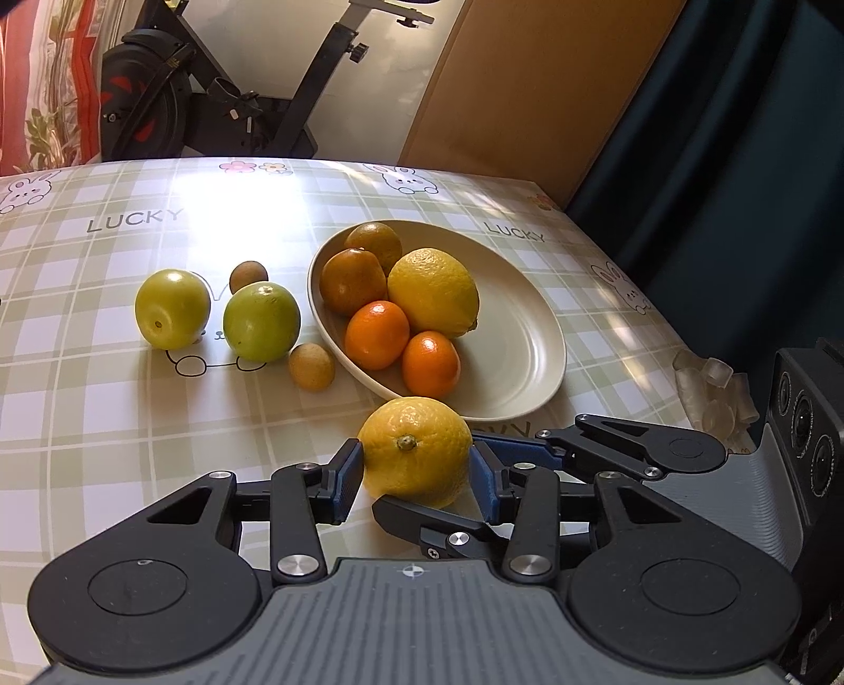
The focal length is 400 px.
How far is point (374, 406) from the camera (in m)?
0.226
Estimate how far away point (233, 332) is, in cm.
19.3
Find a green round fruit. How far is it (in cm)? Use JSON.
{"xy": [262, 320], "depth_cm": 19.3}
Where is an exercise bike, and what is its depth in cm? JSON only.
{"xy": [151, 113], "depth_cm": 74.5}
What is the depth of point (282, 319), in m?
0.199
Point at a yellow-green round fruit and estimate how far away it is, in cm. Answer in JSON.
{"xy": [429, 284], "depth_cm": 23.0}
